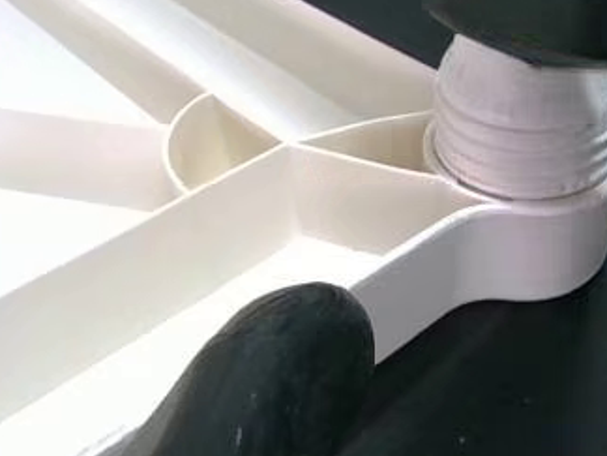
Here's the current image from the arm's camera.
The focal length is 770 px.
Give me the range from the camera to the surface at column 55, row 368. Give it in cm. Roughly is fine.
I'd say 16 centimeters.
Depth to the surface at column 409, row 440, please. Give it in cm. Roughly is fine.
Estimated at 16 centimeters.
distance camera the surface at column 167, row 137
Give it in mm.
Somewhere near 188 millimeters.
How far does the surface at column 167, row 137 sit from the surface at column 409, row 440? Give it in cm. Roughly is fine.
That's roughly 9 centimeters.
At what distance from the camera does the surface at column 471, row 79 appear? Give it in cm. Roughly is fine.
That's 15 centimeters.
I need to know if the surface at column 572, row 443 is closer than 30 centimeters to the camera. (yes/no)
yes
